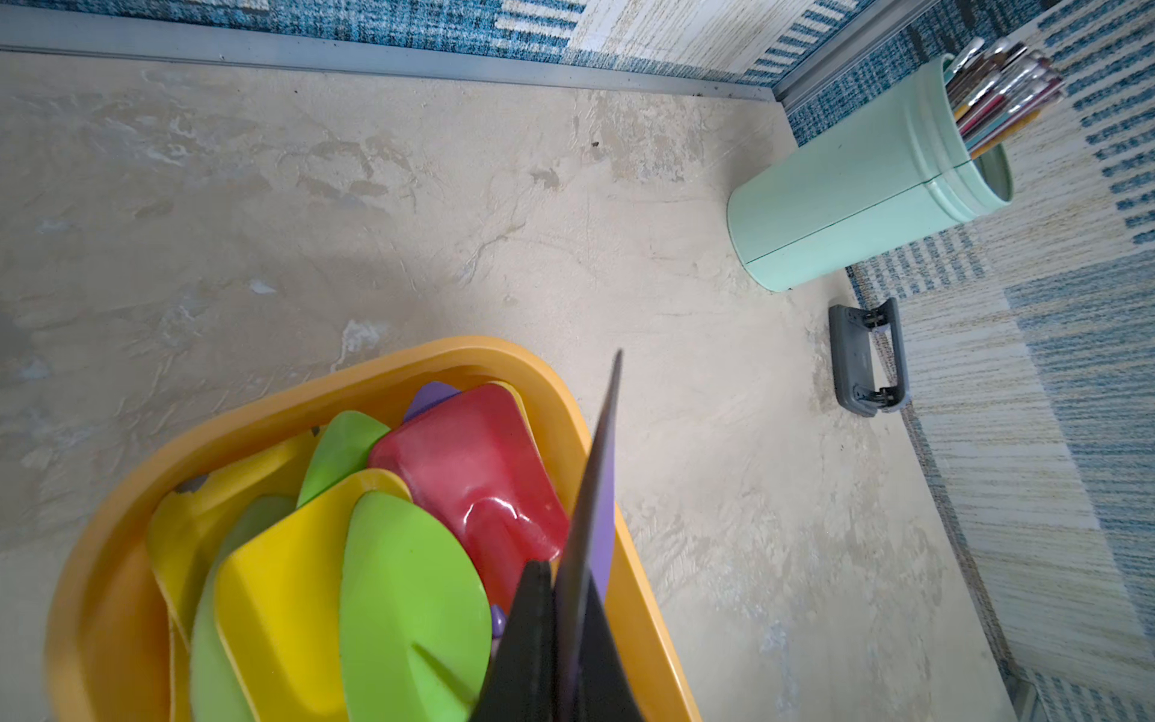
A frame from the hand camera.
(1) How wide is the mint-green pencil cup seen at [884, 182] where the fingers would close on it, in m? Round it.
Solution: 0.10 m
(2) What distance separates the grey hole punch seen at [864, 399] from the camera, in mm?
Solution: 393 mm
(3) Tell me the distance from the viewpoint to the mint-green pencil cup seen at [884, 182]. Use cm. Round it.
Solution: 27 cm
